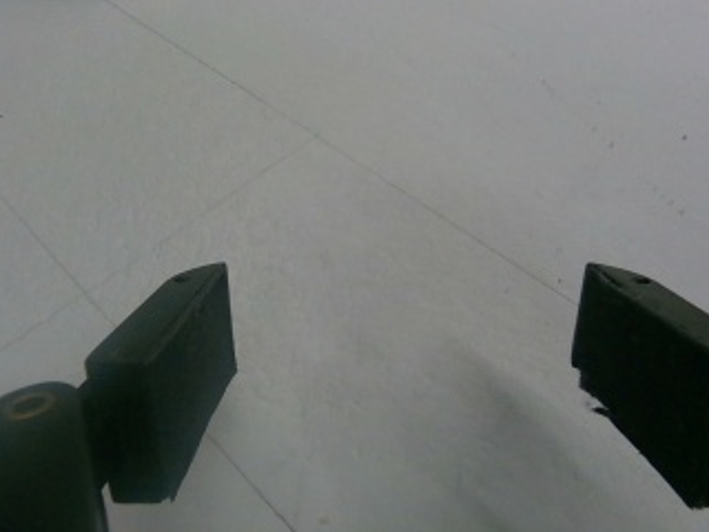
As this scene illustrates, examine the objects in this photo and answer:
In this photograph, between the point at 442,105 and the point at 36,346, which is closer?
the point at 36,346

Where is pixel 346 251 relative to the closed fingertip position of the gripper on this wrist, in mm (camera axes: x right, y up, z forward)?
(-13, 11, 35)

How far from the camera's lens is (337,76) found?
19.8 cm

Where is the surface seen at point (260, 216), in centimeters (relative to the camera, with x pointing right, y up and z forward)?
(-3.0, 1.6, 15.6)

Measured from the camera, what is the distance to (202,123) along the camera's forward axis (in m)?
0.181

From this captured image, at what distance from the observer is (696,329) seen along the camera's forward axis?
0.227ft

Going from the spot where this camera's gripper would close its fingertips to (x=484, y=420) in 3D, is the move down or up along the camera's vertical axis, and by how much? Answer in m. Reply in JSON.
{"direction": "down", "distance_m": 0.032}

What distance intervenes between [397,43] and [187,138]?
10.2cm

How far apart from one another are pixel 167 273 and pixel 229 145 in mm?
56

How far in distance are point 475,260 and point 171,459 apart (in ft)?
0.338

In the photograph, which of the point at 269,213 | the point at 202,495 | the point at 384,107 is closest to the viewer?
the point at 202,495

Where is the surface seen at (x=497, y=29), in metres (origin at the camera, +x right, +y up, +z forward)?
(0.065, 0.108, 0.218)

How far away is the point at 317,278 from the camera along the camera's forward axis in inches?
5.60

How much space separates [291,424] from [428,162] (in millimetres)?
100

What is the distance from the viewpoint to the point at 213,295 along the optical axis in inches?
3.44

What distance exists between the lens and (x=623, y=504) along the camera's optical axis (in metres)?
0.108

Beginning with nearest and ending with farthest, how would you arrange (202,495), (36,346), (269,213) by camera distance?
(202,495), (36,346), (269,213)

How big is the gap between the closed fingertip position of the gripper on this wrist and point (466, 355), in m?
0.031

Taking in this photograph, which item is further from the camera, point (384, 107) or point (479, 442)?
point (384, 107)

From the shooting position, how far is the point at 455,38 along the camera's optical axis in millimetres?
213

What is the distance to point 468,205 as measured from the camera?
0.158m

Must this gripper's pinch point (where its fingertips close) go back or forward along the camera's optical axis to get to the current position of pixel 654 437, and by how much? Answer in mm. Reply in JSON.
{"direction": "back", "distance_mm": 36}

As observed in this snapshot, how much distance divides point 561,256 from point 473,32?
12.5cm

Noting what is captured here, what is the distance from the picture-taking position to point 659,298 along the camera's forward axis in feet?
0.258

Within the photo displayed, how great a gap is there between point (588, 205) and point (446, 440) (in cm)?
9.3

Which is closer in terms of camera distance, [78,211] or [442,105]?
[78,211]

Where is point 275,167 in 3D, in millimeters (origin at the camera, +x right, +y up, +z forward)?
(-27, 34, 168)
